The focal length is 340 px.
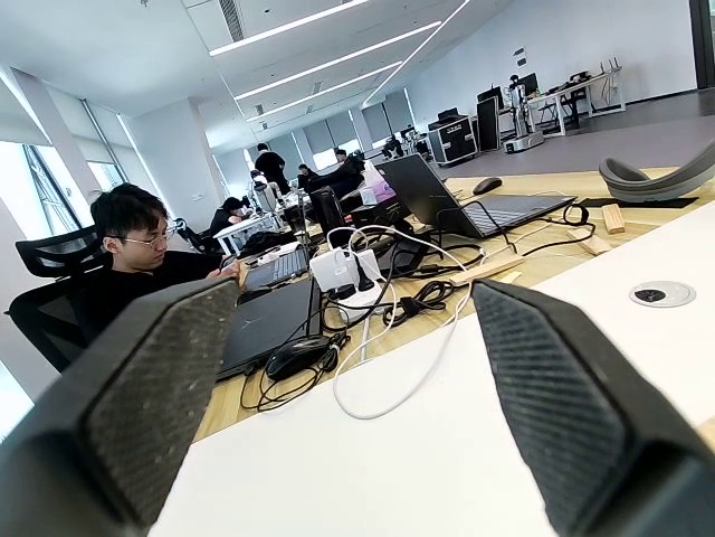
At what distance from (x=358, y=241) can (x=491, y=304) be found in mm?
703

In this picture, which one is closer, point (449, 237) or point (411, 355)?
point (411, 355)

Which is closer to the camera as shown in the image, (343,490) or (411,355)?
(343,490)

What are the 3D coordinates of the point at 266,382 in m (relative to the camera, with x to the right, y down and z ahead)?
(-0.139, 0.165, 0.529)

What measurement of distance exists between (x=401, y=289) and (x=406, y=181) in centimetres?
35.6

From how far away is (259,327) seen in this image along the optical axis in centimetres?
70.2

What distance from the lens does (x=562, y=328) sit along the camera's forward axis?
0.063m

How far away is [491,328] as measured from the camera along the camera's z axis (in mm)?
87

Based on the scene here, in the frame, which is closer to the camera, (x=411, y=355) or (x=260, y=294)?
(x=411, y=355)

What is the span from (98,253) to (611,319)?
140.3 centimetres

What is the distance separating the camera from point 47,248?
103.0cm

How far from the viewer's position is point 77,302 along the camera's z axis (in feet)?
3.391

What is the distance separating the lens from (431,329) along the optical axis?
502 mm

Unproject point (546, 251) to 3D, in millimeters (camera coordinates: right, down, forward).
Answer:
(341, -45, 602)

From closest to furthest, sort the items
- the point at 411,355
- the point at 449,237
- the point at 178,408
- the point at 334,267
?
the point at 178,408 < the point at 411,355 < the point at 334,267 < the point at 449,237

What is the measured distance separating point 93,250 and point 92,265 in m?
0.056

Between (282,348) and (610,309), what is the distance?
45.1 centimetres

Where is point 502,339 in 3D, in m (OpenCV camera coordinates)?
(0.035, 0.015, 0.081)

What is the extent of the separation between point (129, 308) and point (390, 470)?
0.299 metres

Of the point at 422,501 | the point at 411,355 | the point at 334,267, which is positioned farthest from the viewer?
the point at 334,267

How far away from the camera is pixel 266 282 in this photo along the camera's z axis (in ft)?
3.549

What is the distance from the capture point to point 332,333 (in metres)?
0.604

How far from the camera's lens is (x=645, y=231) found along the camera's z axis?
1.776ft
